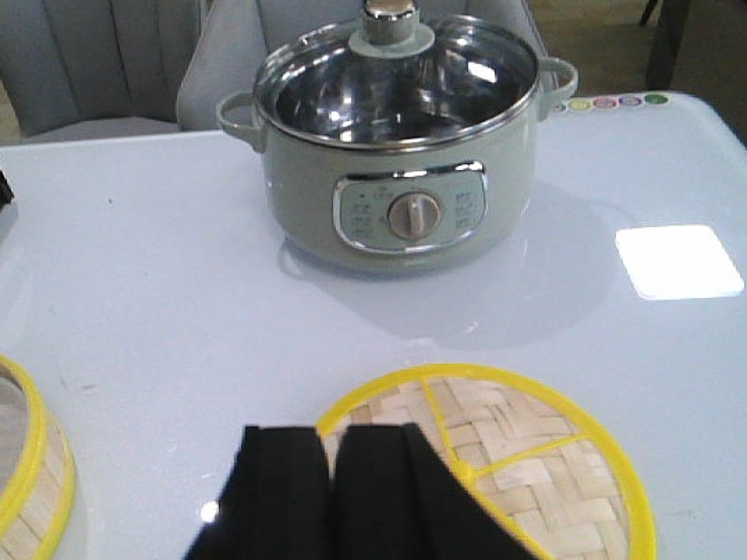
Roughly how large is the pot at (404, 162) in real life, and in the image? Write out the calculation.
Actual size ≈ 25.3 cm
Edges: (256, 79), (530, 193)
Size in pixels = √((530 - 256)² + (193 - 79)²) = 297 px
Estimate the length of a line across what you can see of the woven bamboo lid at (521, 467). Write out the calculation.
Actual size ≈ 20.0 cm
Edges: (364, 386), (654, 537)
Size in pixels = √((654 - 364)² + (537 - 386)²) = 327 px
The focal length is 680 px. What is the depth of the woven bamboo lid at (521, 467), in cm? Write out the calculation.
Depth = focal length · actual size / size in pixels = 680 · 20.0 / 327 = 41.6 cm
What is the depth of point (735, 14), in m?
1.35
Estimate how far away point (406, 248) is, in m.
0.55
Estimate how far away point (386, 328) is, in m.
0.56
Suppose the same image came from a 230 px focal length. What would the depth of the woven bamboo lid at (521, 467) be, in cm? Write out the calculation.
Depth = focal length · actual size / size in pixels = 230 · 20.0 / 327 = 14.1 cm
